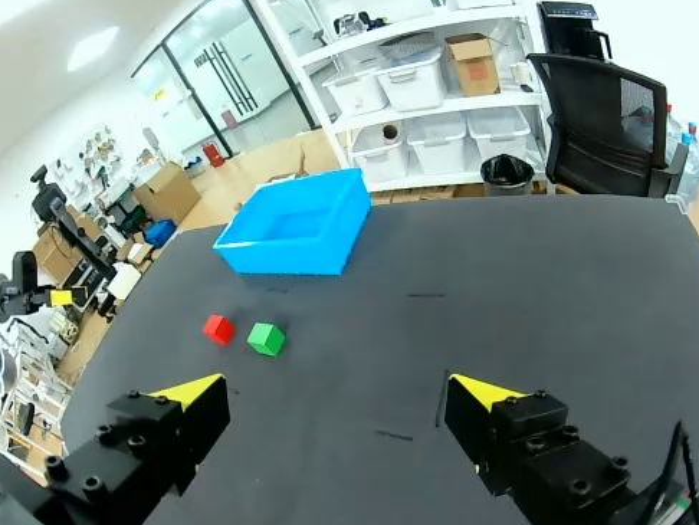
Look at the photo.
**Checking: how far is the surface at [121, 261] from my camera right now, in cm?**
260.6 cm

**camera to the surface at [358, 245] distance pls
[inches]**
17.5 in

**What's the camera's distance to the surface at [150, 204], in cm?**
281.4 cm

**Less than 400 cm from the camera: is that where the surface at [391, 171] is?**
yep

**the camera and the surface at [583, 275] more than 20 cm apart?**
yep

